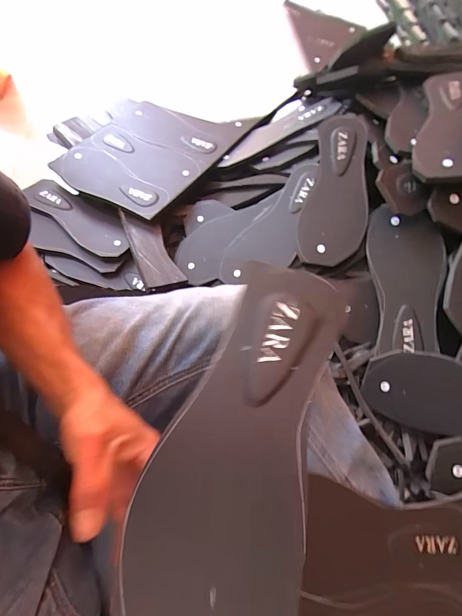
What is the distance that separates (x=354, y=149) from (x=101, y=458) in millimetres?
530

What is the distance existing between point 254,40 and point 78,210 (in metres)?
0.570

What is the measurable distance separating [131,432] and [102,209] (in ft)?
1.660

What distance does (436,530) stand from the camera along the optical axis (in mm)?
342

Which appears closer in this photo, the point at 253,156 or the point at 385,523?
the point at 385,523

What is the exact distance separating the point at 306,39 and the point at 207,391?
930mm

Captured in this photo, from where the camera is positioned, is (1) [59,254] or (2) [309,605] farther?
(1) [59,254]

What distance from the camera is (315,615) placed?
0.298 meters

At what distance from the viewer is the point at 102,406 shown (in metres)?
0.254

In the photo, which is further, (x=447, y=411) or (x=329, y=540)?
(x=447, y=411)

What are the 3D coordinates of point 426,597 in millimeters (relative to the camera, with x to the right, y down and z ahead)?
(191, 282, 322)

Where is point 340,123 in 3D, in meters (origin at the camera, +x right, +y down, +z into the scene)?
(0.175, -0.295, 0.529)

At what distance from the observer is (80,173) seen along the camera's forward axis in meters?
0.635

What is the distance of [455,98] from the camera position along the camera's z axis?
1.672ft

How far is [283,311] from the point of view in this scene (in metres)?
0.229

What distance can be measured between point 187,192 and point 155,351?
36.2cm

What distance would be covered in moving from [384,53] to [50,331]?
0.687 metres

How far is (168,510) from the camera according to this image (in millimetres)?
231

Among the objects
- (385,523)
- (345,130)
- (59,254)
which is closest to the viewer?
(385,523)

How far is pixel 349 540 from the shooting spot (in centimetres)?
32.7

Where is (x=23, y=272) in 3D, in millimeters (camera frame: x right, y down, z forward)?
(-200, -34, 320)

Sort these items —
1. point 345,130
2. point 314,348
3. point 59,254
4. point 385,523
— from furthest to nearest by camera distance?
point 59,254 → point 345,130 → point 385,523 → point 314,348

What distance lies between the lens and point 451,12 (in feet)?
2.491
